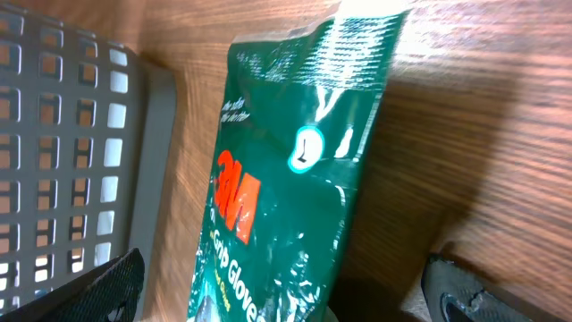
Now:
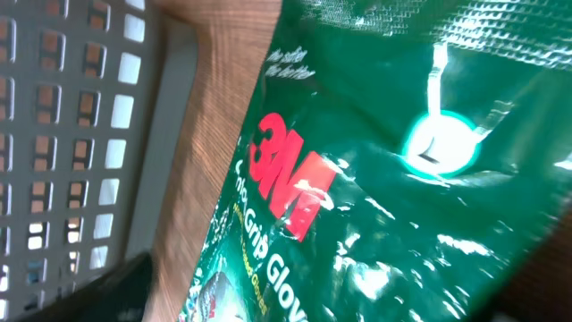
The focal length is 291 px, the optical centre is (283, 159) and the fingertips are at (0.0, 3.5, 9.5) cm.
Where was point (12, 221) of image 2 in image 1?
[21, 255]
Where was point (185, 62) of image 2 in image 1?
[166, 102]
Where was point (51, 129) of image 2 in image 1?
[52, 173]
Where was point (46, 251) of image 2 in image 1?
[51, 280]
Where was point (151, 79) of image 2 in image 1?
[137, 120]
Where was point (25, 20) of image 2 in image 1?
[27, 87]
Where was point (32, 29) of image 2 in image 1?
[33, 95]
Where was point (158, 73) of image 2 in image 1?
[143, 114]
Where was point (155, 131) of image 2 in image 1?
[143, 166]
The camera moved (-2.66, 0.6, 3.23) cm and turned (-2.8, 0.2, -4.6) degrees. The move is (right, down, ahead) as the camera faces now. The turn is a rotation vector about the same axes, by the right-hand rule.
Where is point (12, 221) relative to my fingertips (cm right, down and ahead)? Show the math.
Match in image 1: (21, 255)
Lens distortion: small
With the camera's turn undone = (21, 255) rotated by (2.8, -0.2, 4.6) degrees = (16, 219)
Disparity in x = 16 - 12 = 4 px, too small to triangulate
Depth ~ 20.8 cm
Right of the camera ~ -19.6 cm
Down from the camera ~ 4.4 cm
From the fingertips = (right, down, depth) - fingertips = (-19.6, 4.4, 20.8) - (0.0, 3.5, 9.5) = (-19.6, 0.9, 11.3) cm
Between the fingers? no
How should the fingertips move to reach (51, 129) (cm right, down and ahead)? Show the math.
Match in image 1: (52, 173)
Lens distortion: small, but the shift is too small to rely on once the turn is undone
Depth ~ 19.8 cm
Right of the camera ~ -16.0 cm
Down from the camera ~ -2.1 cm
From the fingertips = (right, down, depth) - fingertips = (-16.0, -2.1, 19.8) - (0.0, 3.5, 9.5) = (-16.0, -5.6, 10.3) cm
Between the fingers? no
